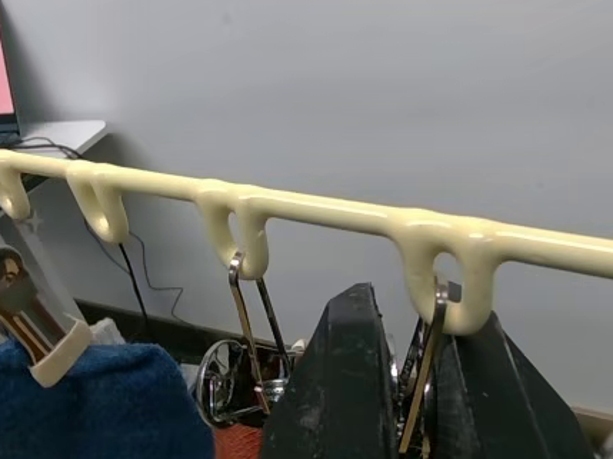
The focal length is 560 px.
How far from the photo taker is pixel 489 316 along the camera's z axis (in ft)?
0.258

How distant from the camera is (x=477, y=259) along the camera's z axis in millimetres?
74

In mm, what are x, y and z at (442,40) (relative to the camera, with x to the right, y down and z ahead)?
(158, -219, 638)

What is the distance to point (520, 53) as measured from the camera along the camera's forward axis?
60.5cm

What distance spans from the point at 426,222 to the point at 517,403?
1.06 inches

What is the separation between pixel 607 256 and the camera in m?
0.068

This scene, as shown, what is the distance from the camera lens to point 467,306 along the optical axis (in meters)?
0.078

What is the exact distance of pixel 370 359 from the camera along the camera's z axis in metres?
0.074

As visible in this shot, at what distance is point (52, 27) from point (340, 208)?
0.966 meters

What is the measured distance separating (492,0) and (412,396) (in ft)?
1.970

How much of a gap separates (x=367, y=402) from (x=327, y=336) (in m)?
0.014

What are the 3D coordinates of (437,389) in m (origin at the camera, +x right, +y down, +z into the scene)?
(0.019, 0.024, 0.080)

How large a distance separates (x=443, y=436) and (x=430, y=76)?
0.646m

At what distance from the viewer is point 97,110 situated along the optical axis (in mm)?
965

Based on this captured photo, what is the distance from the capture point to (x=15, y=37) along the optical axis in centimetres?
95.0

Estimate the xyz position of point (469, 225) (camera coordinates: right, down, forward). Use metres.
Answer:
(0.023, -0.001, 0.076)

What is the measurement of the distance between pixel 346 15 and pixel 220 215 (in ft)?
2.078

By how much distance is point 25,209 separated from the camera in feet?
0.468
